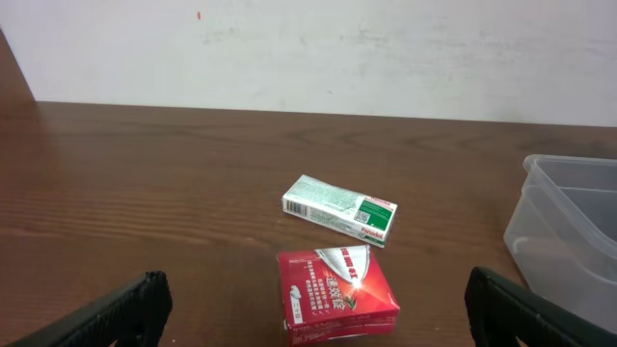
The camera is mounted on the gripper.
Prompt: What's the camera depth reading for the white-and-green box near (339, 209) (mm)? A rough figure will do.
Response: 333 mm

Prompt: What's the camera depth reading for the surface at (21, 185) (mm)? A rough figure will do.
Response: 394 mm

Prompt: What's the camera depth reading for the red box near (336, 291) (mm)? A rough figure will do.
Response: 240 mm

Prompt: What's the camera depth reading for the surface at (293, 173) (mm)? A rough figure will do.
Response: 439 mm

Prompt: What's the camera depth reading for the surface at (556, 80) (mm)? A rough figure will do.
Response: 557 mm

Prompt: What's the camera depth reading for the surface at (119, 35) (mm)? A rough figure will do.
Response: 535 mm

Prompt: For this image, is the camera closer to the surface at (73, 302) or not, when compared with the surface at (241, 223)? Return a boolean.
Response: True

Prompt: how far between the red box near (336, 291) and the white-and-green box near (339, 209)
[mm] A rough figure will do.
Response: 107 mm

